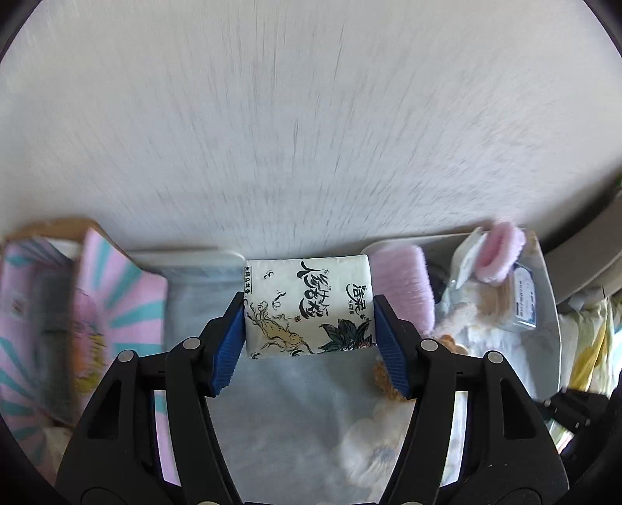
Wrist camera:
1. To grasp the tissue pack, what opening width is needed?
The tissue pack: about 62 millimetres.
